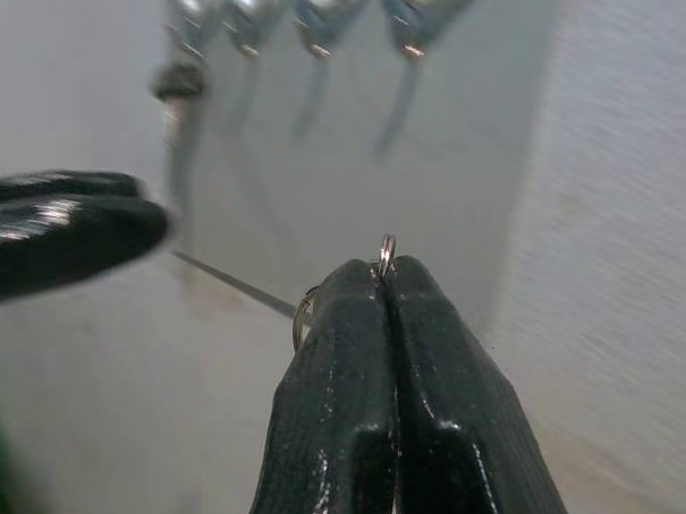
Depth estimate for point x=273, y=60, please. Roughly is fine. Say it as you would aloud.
Two hundred eighty-two millimetres

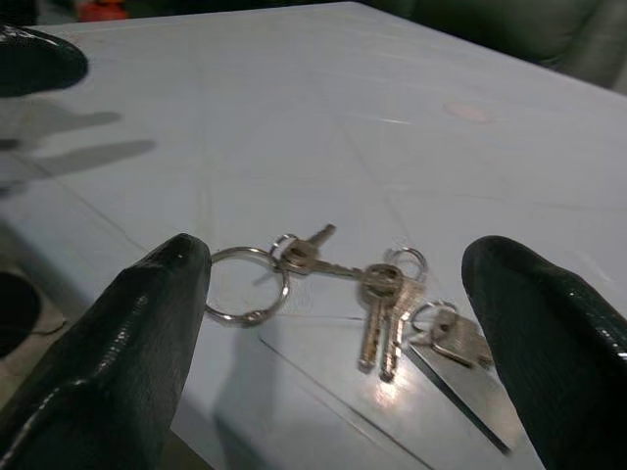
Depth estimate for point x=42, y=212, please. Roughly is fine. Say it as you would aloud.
One hundred ninety-two millimetres

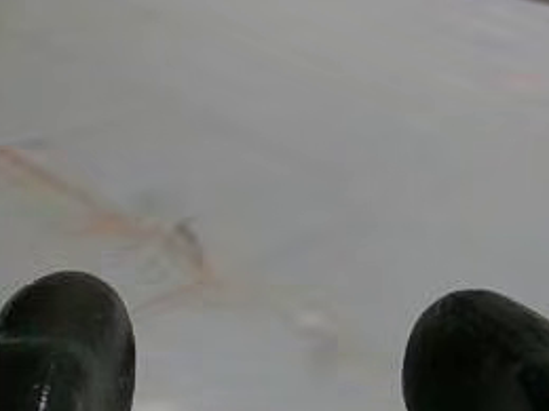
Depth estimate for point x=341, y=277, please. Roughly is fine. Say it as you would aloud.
Two hundred ninety-nine millimetres

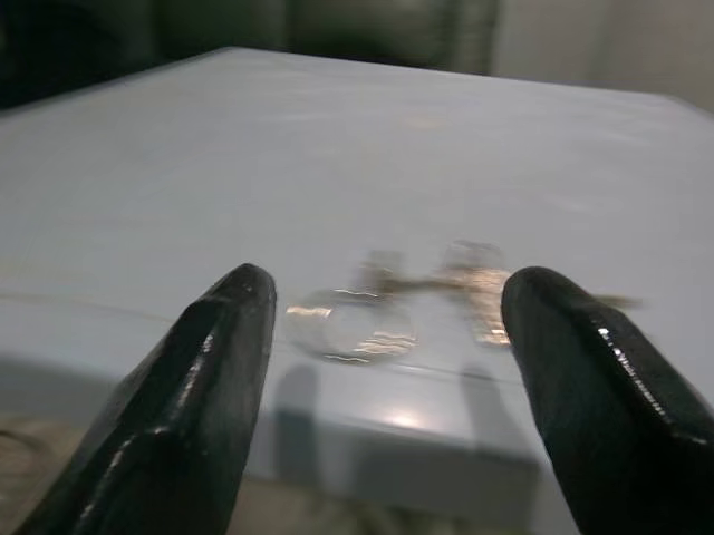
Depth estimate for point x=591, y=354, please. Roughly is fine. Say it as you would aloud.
Sixty-nine millimetres

